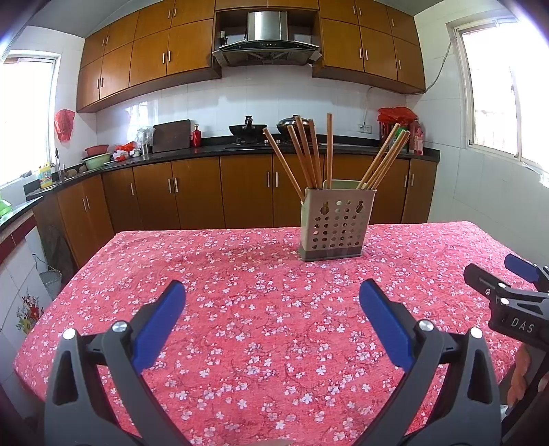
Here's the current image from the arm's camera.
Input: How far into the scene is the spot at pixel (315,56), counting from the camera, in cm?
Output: ~133.4 cm.
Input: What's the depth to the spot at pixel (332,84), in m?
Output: ~1.676 m.
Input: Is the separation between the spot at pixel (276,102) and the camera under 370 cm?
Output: Yes.
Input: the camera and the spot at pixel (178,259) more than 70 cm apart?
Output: No.
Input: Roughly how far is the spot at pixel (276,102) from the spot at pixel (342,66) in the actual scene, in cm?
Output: ~71.1 cm.
